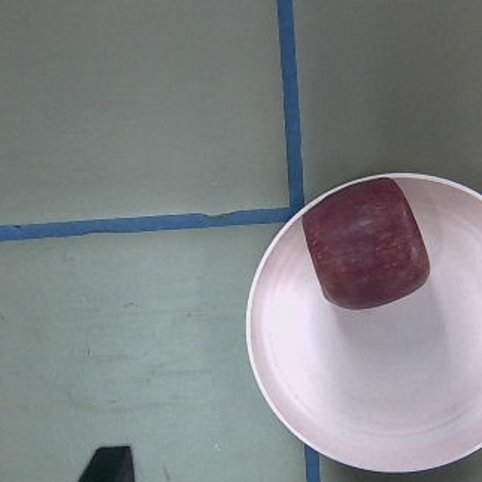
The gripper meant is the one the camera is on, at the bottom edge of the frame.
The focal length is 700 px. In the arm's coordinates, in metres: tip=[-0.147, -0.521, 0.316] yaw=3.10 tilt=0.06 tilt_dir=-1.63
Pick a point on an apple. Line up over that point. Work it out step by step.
Apple: pixel (364, 242)
Going straight down, the gripper lands at: (321, 294)
Offset right in the image ≈ 0.024 m
Offset up in the image ≈ 0.031 m
Image right, in the arm's axes = (cos(yaw), sin(yaw)) = (cos(3.10), sin(3.10)) = (-0.999, 0.042)
Image up, in the arm's axes = (-sin(yaw), cos(yaw)) = (-0.042, -0.999)
Move = offset right × image right + offset up × image up = 0.024 × (-0.999, 0.042) + 0.031 × (-0.042, -0.999) = (-0.025, -0.030) m
New position = tip + move = (-0.147, -0.521) + (-0.025, -0.030) = (-0.172, -0.551) m
Length of the move = √((-0.025)² + (-0.030)²) = 0.039 m
Lined up already (within 0.02 m)? 0.039 ≥ 0.02, so no
